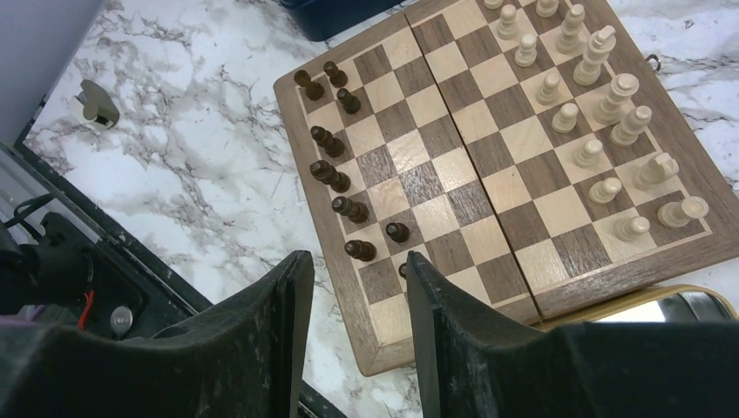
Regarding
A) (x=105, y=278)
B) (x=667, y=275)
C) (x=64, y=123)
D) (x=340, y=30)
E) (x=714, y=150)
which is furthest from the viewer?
(x=64, y=123)

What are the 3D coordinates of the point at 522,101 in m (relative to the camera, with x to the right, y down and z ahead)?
(0.119, -0.087, 0.298)

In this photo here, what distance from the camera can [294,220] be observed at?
0.369m

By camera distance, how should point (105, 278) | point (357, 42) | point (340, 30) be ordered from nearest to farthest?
1. point (357, 42)
2. point (340, 30)
3. point (105, 278)

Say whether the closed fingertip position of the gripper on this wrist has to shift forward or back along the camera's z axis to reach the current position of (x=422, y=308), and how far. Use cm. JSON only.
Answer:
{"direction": "back", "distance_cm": 4.8}

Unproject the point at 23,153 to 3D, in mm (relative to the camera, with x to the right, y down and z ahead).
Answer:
(-479, -79, 514)

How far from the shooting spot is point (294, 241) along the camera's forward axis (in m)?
0.365

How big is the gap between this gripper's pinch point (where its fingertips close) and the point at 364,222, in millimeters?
171

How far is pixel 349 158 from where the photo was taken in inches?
13.17

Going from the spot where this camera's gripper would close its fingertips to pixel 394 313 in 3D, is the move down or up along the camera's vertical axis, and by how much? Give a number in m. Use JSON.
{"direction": "down", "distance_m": 0.062}

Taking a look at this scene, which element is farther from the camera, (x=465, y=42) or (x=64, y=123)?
(x=64, y=123)

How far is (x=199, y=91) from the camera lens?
1.433 feet

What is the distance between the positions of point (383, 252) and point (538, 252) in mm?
117

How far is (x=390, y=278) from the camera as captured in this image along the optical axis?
305 millimetres

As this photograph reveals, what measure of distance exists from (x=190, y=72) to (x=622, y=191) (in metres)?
0.459

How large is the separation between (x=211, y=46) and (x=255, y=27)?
0.202 feet

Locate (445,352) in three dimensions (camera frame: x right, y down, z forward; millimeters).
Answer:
(14, 26, 70)

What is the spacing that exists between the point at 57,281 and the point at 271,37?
1.128 ft

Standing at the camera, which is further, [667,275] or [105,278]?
[105,278]

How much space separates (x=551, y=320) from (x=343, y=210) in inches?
6.63

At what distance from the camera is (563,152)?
0.925 ft

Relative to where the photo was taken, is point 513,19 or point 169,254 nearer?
point 513,19

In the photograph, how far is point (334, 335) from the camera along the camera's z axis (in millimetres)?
337

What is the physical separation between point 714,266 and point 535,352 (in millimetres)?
318

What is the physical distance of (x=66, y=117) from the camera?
0.499 metres

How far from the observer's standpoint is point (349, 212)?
0.951 feet

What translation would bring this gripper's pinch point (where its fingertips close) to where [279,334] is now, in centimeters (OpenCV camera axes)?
(-1.8, 1.3, -5.3)
